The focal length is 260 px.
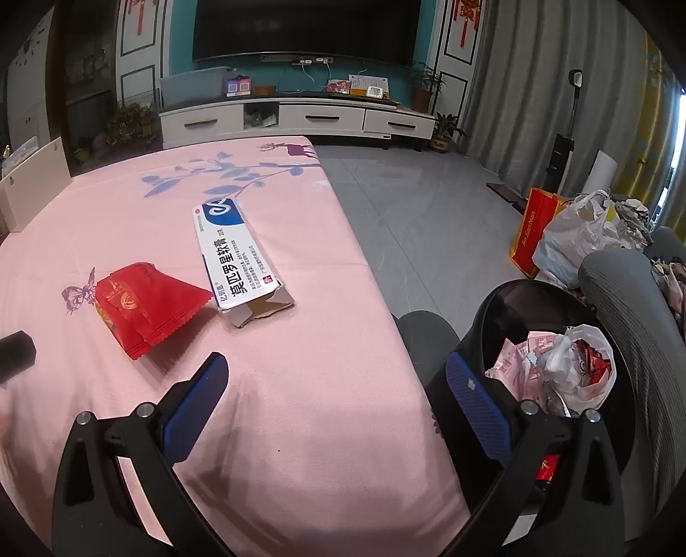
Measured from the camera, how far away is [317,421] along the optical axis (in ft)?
0.40

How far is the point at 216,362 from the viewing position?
98mm

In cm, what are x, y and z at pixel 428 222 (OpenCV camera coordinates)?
(39.8, -25.1, 112.2)

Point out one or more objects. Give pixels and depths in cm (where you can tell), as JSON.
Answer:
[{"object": "red paper bag", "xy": [530, 232], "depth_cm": 86.8}, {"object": "wrapper", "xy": [148, 306], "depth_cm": 12.0}, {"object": "TV cabinet", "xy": [296, 118], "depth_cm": 155.1}, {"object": "grey chair", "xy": [635, 326]}, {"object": "box", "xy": [236, 257], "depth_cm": 16.9}, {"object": "black trash bin", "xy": [500, 309], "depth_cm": 20.4}]

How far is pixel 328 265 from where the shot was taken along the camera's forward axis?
207 mm

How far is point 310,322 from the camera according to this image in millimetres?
167

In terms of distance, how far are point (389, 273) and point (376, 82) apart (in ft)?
5.80

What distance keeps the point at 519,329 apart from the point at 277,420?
0.798ft

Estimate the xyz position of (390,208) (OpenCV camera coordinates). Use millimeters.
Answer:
(229, -319, 1167)

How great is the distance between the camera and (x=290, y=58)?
1408mm

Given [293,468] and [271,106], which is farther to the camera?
[271,106]

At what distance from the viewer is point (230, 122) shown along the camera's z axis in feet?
4.71

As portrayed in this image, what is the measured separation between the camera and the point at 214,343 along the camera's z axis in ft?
0.47

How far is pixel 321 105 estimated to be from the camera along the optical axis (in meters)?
1.53

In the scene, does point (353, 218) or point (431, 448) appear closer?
point (431, 448)

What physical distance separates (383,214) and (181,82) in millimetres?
1640

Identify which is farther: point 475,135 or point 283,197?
point 475,135

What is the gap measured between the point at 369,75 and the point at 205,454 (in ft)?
7.62
